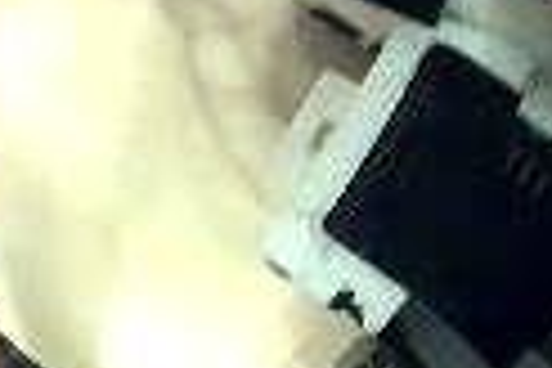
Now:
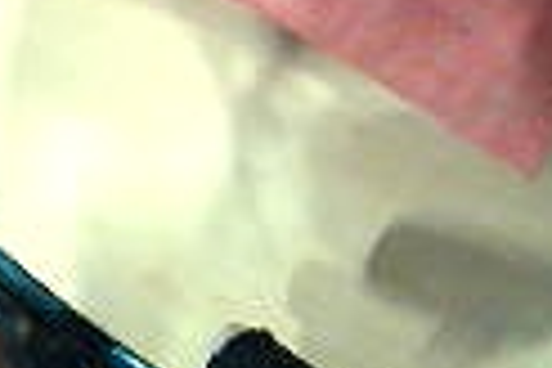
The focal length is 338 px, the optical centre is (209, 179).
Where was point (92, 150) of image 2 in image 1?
[25, 288]
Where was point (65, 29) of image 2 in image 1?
out of view
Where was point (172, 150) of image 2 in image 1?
[74, 311]
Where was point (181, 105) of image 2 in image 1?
[73, 291]
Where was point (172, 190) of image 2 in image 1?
[80, 330]
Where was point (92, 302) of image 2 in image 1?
[47, 363]
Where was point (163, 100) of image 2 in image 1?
[62, 283]
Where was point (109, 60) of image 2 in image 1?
[21, 244]
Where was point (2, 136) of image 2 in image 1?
out of view
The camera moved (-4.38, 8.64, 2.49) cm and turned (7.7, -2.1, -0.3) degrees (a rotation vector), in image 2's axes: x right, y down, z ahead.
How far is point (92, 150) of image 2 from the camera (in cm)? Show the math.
In image 1: (25, 288)
Lens distortion: too large to triangulate
Estimated depth ≈ 12.4 cm
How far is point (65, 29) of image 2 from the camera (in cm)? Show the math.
In image 1: out of view, so can't triangulate
Estimated depth ≈ 11.3 cm
